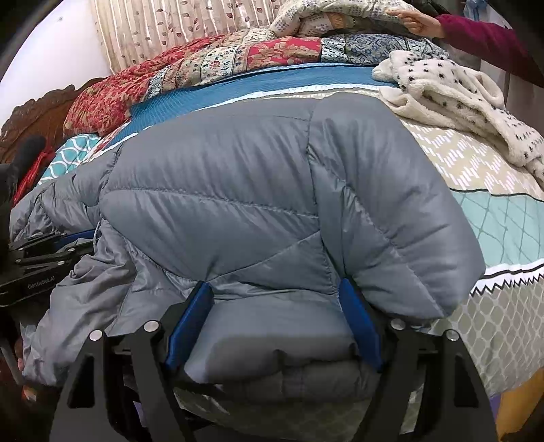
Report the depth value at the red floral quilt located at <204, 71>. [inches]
21.5 in
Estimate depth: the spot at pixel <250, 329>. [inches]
3.5 in
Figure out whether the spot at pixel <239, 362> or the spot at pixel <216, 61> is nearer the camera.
the spot at pixel <239, 362>
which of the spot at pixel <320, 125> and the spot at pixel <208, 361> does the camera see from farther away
the spot at pixel <320, 125>
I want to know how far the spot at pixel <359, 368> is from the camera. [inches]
3.0 in
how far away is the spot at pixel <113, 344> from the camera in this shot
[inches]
2.2 in
